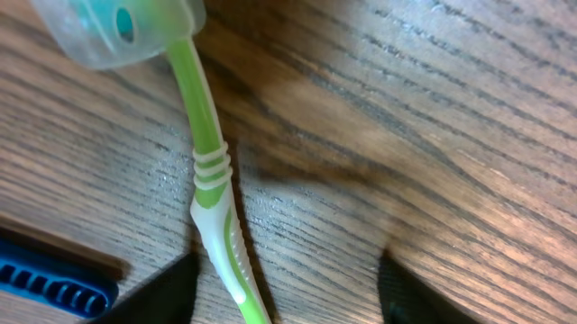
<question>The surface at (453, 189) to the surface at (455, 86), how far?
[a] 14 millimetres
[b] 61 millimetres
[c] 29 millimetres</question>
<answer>[c] 29 millimetres</answer>
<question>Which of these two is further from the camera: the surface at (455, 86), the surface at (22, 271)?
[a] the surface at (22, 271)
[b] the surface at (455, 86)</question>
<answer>[a] the surface at (22, 271)</answer>
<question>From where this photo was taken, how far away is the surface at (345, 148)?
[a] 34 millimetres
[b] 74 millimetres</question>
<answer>[b] 74 millimetres</answer>
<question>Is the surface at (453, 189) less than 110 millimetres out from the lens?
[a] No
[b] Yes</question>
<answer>[b] Yes</answer>
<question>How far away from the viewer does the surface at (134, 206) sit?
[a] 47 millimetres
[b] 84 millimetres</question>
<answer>[b] 84 millimetres</answer>
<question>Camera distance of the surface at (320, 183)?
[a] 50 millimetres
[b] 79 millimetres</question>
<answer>[b] 79 millimetres</answer>
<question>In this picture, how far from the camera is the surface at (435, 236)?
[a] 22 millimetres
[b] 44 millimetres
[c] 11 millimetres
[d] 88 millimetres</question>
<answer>[d] 88 millimetres</answer>
